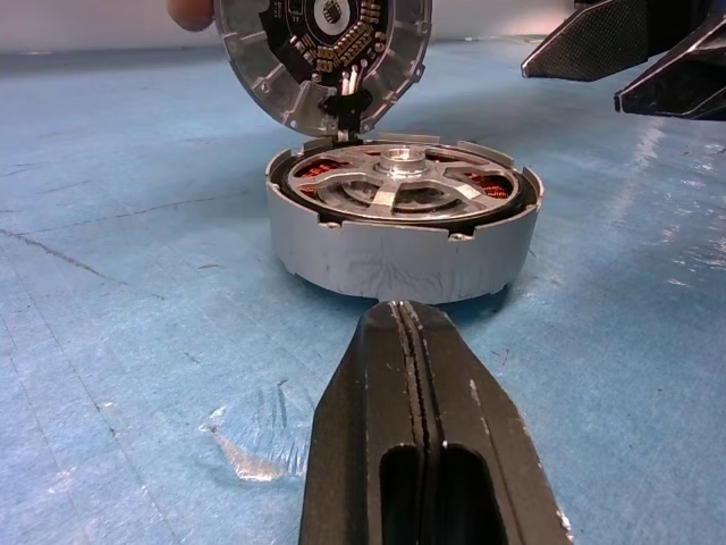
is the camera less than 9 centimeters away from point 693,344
No.
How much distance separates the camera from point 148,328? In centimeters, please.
13.4 centimeters.
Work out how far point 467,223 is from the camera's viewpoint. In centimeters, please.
12.4 centimeters.
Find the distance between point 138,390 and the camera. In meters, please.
0.115 meters.
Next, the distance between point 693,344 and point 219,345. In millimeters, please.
151 millimeters.
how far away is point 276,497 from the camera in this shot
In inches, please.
3.7 inches.
